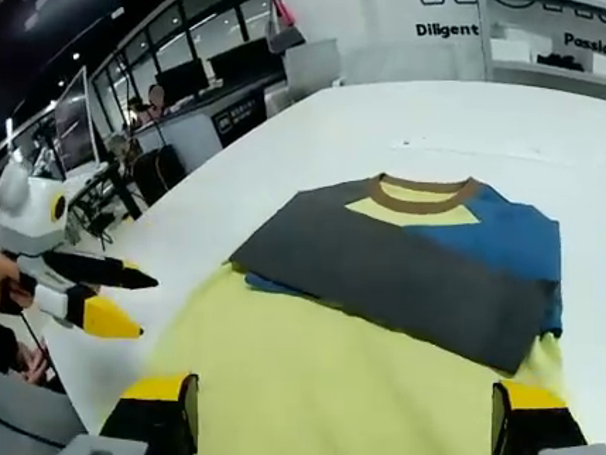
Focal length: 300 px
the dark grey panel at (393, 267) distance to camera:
25.8 centimetres
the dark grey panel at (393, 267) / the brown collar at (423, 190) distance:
13.9 centimetres
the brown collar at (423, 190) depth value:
34.6 centimetres
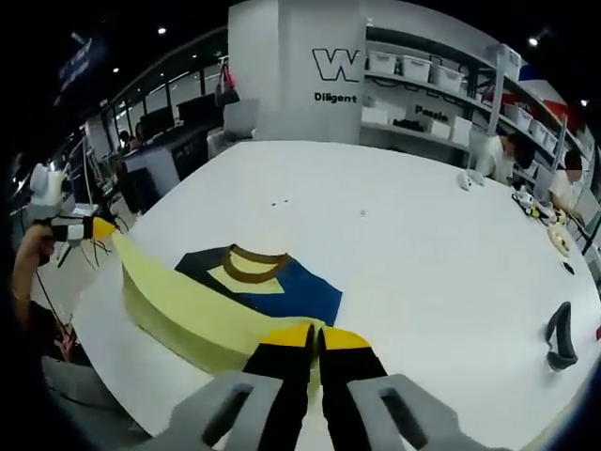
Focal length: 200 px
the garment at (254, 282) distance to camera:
32.7 centimetres
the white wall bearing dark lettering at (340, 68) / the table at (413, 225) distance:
239.5 centimetres
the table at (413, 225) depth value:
44.3 centimetres
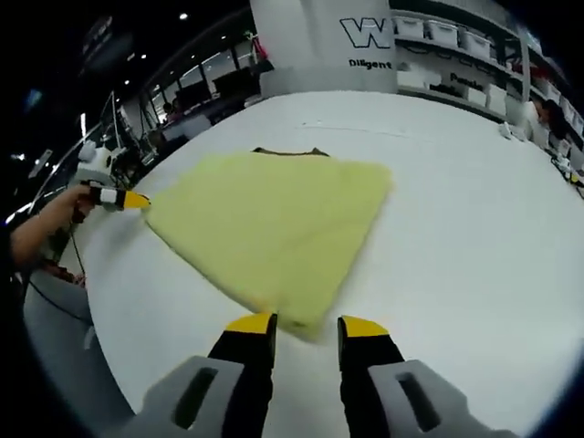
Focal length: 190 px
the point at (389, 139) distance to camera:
30.3 centimetres
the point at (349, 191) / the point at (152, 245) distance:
27.3 centimetres
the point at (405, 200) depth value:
19.2 centimetres
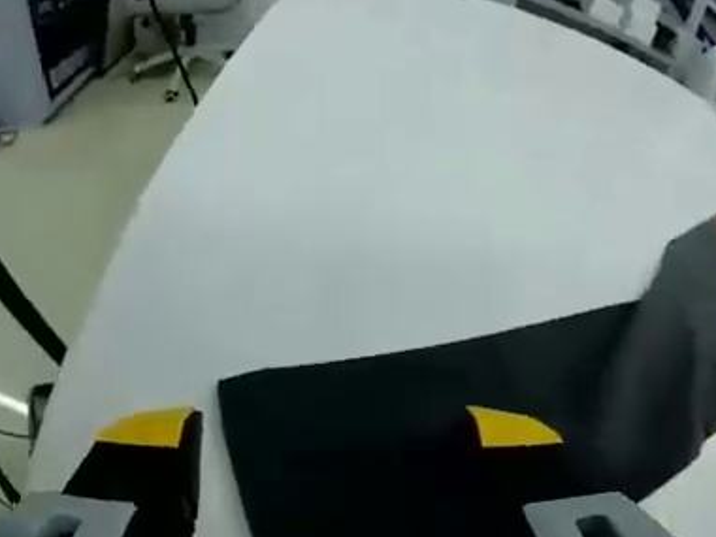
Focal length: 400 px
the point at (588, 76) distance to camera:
48.5 centimetres
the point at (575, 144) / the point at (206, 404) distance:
34.7 centimetres
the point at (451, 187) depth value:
23.1 centimetres
